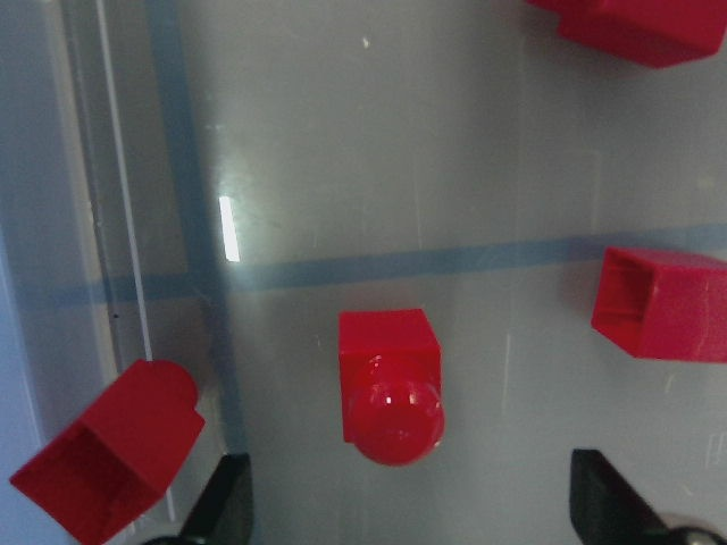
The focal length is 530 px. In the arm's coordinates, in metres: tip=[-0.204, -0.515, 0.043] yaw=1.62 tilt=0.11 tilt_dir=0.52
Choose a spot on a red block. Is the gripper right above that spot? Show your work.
Red block: at (102, 493)
Going straight down, the gripper lands at: (392, 395)
Gap right in the picture ≈ -0.089 m
Gap up in the picture ≈ -0.003 m
Picture right, in the arm's axes = (cos(yaw), sin(yaw)) = (cos(1.62), sin(1.62)) = (-0.049, 0.999)
Picture up, in the arm's axes = (-sin(yaw), cos(yaw)) = (-0.999, -0.049)
Move = gap right · picture right + gap up · picture up = -0.089 · (-0.049, 0.999) + (-0.003) · (-0.999, -0.049) = (0.007, -0.089) m
Target = tip + move = (-0.204, -0.515) + (0.007, -0.089) = (-0.197, -0.604) m
Distance to move = √(0.007² + (-0.089)²) = 0.089 m
Lined up (within 0.02 m)? 0.089 ≥ 0.02, so no
